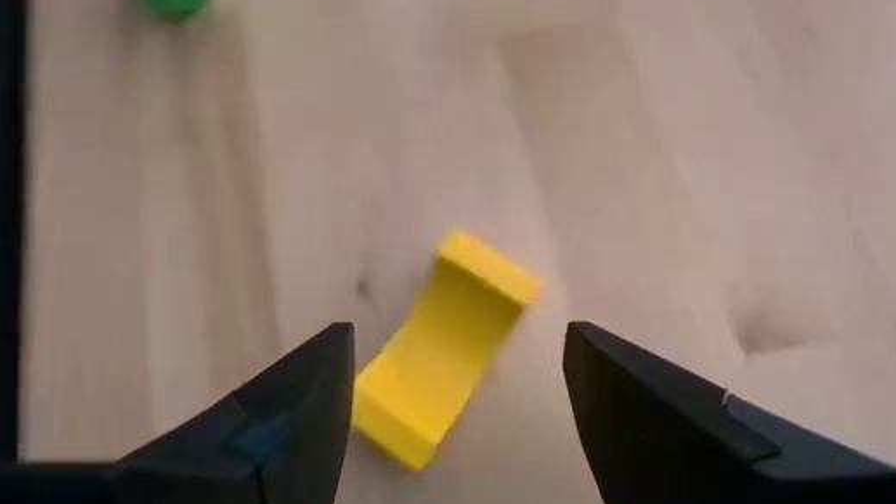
How far left or right should I steer the arm to line up with the small yellow plastic block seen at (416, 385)?
left: 1.0 cm
wrist view, how much up or down to line the jaws with the small yellow plastic block?
down: 3.3 cm
How far back from the lens is the small yellow plastic block?
~15.7 cm
